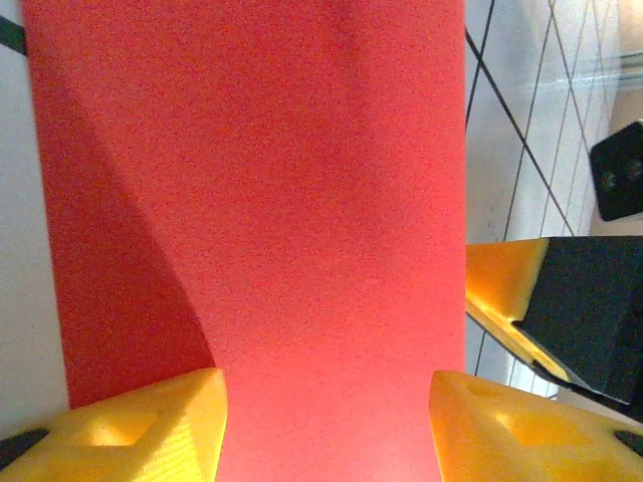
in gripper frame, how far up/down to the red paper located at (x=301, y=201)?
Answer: Go 32 mm up.
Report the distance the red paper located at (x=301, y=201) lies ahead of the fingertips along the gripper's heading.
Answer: The red paper located at (x=301, y=201): 41 mm.
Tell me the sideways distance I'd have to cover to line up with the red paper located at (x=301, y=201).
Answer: Probably 7 mm to the left.
